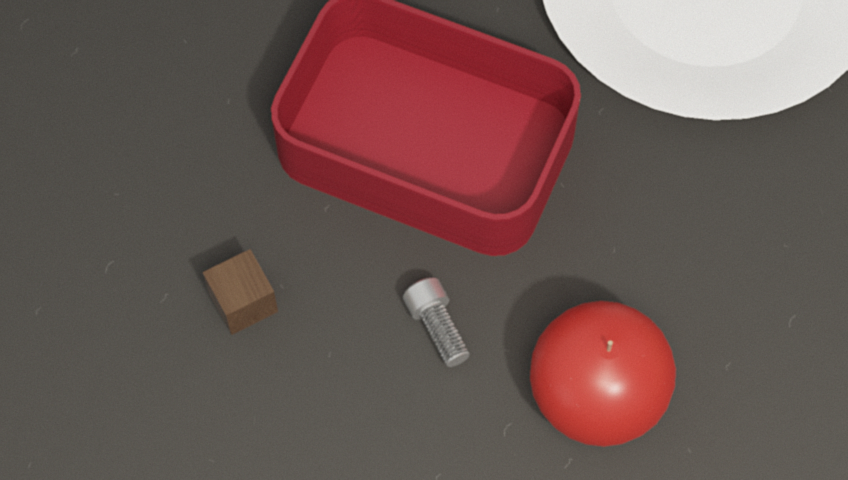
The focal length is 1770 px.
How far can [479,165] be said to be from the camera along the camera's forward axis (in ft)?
3.704

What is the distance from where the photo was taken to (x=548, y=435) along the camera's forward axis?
1.057m

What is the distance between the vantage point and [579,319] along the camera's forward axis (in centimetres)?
101.2

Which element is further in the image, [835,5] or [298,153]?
[835,5]

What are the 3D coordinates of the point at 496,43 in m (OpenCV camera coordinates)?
(0.045, -0.123, 1.109)

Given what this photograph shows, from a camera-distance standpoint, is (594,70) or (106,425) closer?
(106,425)

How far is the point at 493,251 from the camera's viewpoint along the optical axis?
1100 millimetres

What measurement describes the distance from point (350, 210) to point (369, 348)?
0.309ft

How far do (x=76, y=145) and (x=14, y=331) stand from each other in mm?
131

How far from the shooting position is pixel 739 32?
1.169 meters

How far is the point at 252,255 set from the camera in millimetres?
1071

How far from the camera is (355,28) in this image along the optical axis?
45.64 inches

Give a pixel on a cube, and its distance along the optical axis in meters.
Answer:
[240, 291], 1.062 meters

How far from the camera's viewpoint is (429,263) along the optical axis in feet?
3.622

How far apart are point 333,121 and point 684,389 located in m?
0.282

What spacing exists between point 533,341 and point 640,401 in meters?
0.105

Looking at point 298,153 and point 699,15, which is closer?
point 298,153

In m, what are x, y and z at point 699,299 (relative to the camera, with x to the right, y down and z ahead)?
(0.170, 0.037, 1.093)
